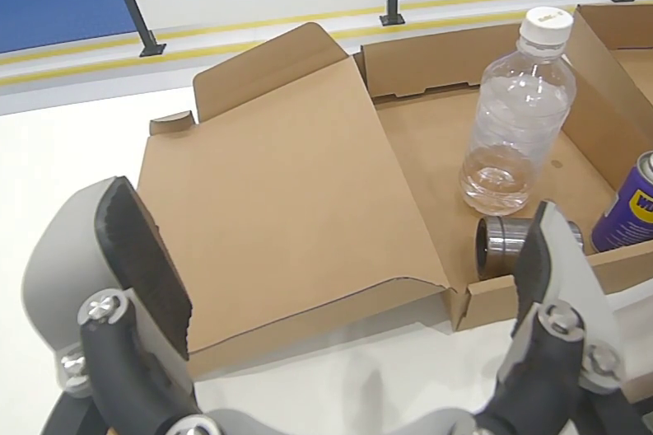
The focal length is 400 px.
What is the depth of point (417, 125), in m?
0.460
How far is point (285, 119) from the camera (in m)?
0.424
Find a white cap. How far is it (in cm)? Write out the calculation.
Location: (547, 25)
Edge pixels: (523, 21), (570, 31)
Size in the image = sqrt((570 - 523)**2 + (31 - 21)**2) = 48 px
True size ~ 2.9 cm
Distance from the camera = focal length * true size / size in the image = 400 * 2.9 / 48 = 24.2 cm
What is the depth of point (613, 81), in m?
0.420
